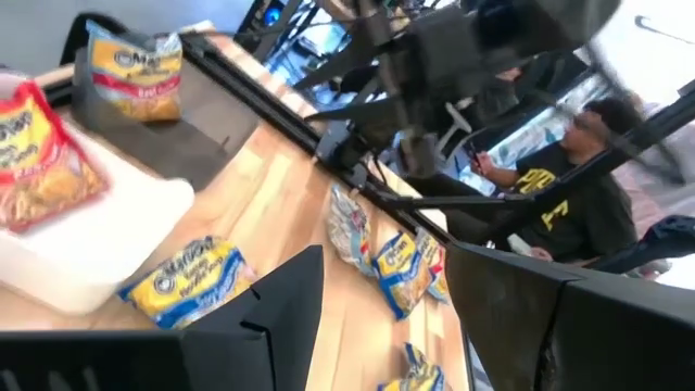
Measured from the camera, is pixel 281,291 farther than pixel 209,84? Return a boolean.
False
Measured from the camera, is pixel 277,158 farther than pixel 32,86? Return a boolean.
True
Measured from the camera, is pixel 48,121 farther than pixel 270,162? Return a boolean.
False
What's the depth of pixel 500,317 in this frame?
7 cm
